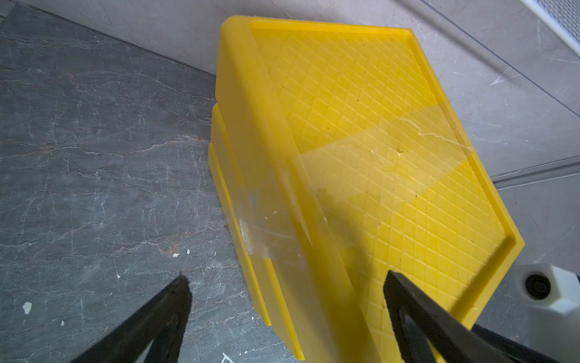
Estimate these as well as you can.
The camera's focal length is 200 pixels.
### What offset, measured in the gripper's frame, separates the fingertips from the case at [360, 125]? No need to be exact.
2 in to the right, then 2 in up, then 3 in forward

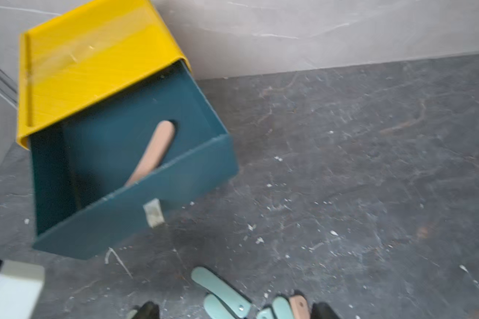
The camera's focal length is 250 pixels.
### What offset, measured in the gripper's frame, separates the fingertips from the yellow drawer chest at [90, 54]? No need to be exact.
7 in to the left, then 3 in up, then 10 in forward

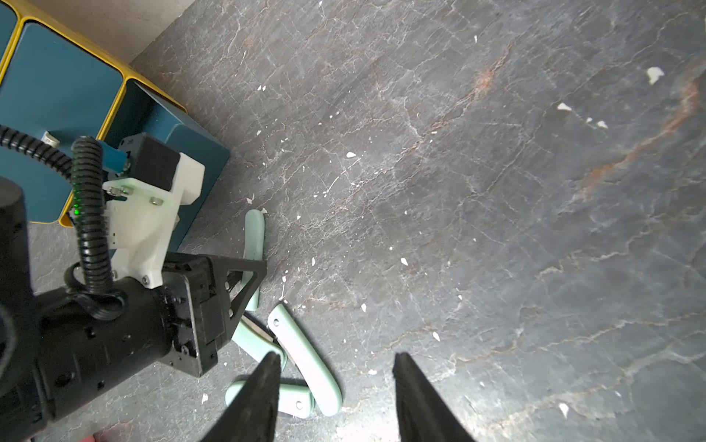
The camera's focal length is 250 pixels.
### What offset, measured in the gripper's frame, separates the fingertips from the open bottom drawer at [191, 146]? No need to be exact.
6 in to the left, then 1 in up, then 8 in forward

